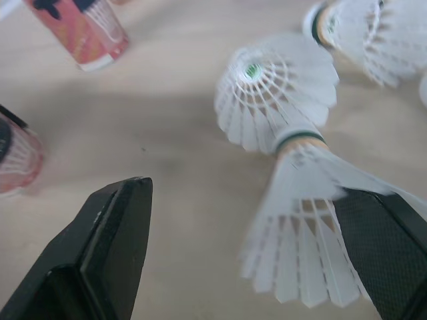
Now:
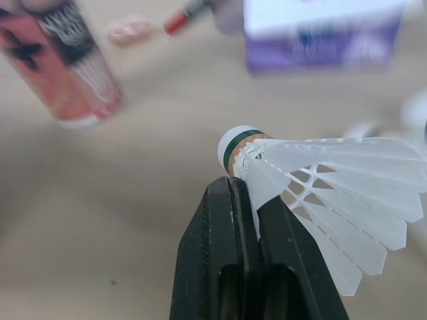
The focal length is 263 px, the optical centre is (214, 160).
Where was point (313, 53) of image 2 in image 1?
out of view
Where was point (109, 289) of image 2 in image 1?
[139, 153]
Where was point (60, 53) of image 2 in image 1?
out of view
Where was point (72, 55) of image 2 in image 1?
[84, 1]
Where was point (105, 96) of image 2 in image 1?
[115, 37]
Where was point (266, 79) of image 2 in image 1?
out of view
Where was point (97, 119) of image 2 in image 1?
[112, 58]
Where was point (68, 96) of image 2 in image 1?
[86, 39]
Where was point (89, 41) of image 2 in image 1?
out of view
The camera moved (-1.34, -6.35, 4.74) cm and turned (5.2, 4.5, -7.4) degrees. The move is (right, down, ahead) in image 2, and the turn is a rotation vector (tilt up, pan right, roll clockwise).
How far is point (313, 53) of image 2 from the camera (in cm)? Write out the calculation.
Match in image 1: out of view, so can't triangulate
Depth ≈ 21.8 cm
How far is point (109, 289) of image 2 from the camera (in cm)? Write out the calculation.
Match in image 1: (139, 153)
Lens distortion: small
Corrected for the turn = (139, 153) rotated by (-5.2, -4.5, 7.4) degrees = (116, 166)
Shift in y = 166 - 289 = -123 px
Pixels from centre = 166 - 160 = 6 px
Depth = (focal length * move down - pixels from centre * move ahead) / shift = (263 * (-6.35) - 6 * 4.74) / (-123) = (-1670.05 - 28.44) / (-123) = -1698.49 / (-123) = 13.8 cm
